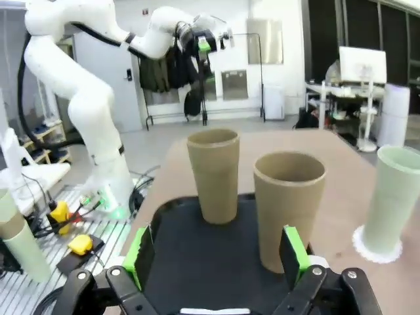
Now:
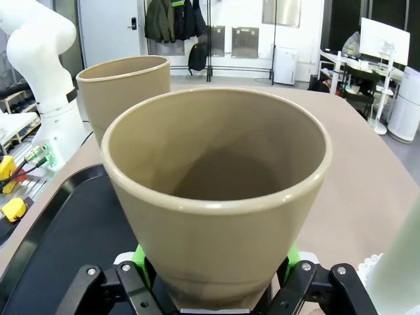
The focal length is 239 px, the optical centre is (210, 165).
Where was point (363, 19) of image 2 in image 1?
[341, 48]
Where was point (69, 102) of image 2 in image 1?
[120, 154]
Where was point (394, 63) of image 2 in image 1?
[374, 84]
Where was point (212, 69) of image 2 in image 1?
[207, 113]
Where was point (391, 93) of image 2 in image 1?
[375, 112]
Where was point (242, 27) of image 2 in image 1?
[230, 70]
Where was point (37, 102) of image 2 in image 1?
[92, 155]
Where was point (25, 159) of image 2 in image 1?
[81, 203]
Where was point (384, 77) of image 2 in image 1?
[366, 98]
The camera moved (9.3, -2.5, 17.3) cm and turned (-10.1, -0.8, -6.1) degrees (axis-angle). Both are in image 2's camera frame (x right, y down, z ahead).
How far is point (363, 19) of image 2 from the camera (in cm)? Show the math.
Same point in image 1: (341, 48)
Lens distortion: too large to triangulate
Estimated depth ~ 178.4 cm
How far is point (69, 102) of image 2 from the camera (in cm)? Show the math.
Same point in image 1: (120, 154)
Lens distortion: too large to triangulate
Estimated depth ~ 50.3 cm
